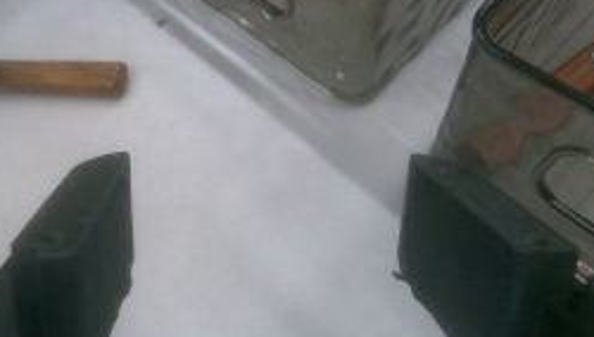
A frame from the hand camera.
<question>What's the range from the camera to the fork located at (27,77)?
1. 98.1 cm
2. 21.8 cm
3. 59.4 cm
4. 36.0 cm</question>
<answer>2</answer>
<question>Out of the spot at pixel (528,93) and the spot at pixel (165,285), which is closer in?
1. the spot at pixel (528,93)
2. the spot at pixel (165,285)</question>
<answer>1</answer>
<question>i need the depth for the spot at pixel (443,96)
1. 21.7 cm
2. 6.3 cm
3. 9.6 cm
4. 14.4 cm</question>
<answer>1</answer>
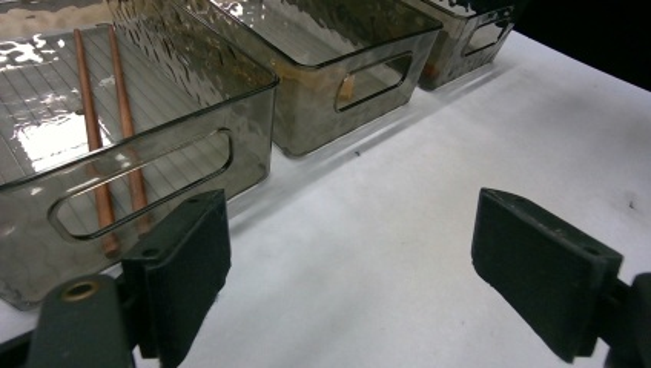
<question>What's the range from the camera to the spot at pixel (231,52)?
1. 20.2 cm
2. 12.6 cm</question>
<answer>1</answer>
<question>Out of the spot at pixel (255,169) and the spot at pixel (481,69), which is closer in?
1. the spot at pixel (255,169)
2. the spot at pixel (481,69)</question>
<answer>1</answer>
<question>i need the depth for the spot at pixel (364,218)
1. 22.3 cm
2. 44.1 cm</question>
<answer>1</answer>
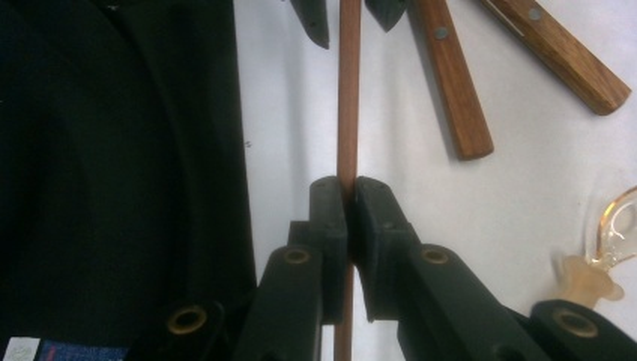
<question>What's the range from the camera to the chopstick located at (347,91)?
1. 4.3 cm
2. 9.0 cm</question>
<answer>2</answer>
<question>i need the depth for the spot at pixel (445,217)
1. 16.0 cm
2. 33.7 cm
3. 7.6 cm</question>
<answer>1</answer>
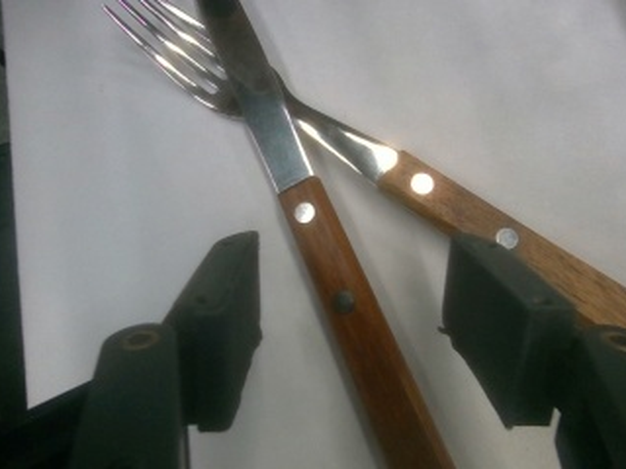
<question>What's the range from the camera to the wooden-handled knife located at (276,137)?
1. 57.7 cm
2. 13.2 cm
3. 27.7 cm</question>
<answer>2</answer>
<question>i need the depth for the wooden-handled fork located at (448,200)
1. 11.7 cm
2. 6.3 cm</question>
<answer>1</answer>
